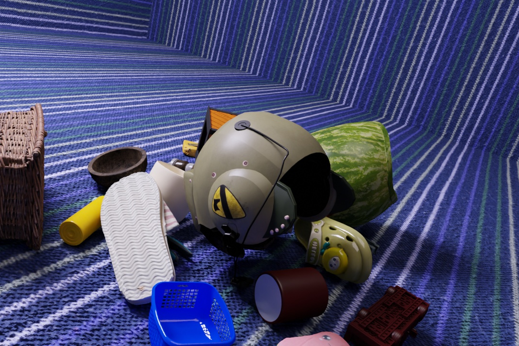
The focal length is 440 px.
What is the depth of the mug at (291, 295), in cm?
66.2
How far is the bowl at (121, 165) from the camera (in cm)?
91.5
